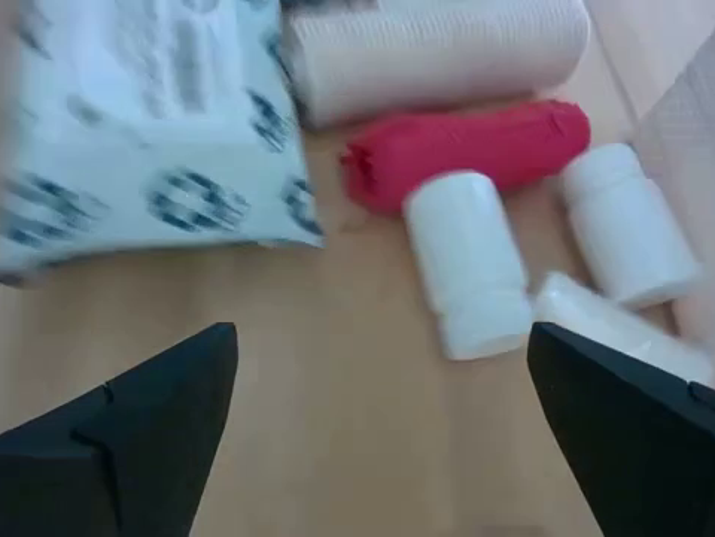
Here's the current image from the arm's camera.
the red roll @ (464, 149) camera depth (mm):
200
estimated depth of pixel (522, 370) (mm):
201
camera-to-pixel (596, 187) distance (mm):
216
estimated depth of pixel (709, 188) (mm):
214
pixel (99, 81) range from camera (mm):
161
